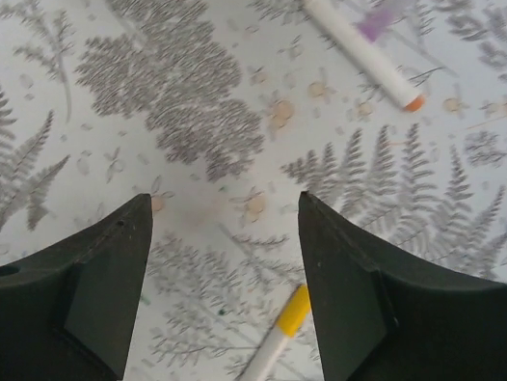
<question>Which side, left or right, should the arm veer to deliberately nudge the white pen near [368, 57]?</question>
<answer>Right</answer>
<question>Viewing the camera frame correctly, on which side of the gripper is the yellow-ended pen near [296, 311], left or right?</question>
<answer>Right</answer>
